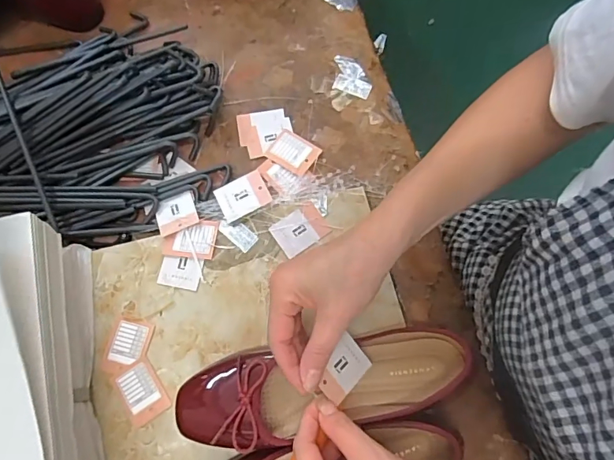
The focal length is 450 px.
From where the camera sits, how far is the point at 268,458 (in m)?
0.34

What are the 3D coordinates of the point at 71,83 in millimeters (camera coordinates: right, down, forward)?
(-248, -154, 464)

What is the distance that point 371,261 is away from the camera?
1.026 feet

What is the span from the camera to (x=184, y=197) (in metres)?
0.45

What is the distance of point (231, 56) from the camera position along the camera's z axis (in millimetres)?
526

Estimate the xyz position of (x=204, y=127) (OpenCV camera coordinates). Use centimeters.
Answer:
(-11.2, -11.1, 48.3)

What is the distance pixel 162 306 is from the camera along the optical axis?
41.5 cm

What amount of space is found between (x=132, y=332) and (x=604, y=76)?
418 millimetres

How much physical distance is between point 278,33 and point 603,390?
1.540 ft

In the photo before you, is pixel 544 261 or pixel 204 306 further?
pixel 204 306

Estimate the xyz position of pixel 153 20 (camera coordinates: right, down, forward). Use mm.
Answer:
(-189, -257, 543)

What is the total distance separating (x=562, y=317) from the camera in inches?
10.27

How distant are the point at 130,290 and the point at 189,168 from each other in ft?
0.45

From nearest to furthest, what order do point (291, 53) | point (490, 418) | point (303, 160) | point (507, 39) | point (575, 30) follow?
point (575, 30) → point (490, 418) → point (303, 160) → point (291, 53) → point (507, 39)

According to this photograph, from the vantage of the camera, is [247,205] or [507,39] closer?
[247,205]

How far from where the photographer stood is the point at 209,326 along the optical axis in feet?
1.35

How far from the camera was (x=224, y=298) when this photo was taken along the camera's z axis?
418mm

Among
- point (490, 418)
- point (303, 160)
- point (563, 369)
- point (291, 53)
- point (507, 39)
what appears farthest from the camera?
point (507, 39)

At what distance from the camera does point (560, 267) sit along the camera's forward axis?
0.859 ft

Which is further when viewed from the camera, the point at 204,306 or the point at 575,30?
the point at 204,306

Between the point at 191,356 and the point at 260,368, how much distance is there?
78 mm

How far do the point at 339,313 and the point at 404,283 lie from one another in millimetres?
129

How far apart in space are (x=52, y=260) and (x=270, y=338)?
0.20 m
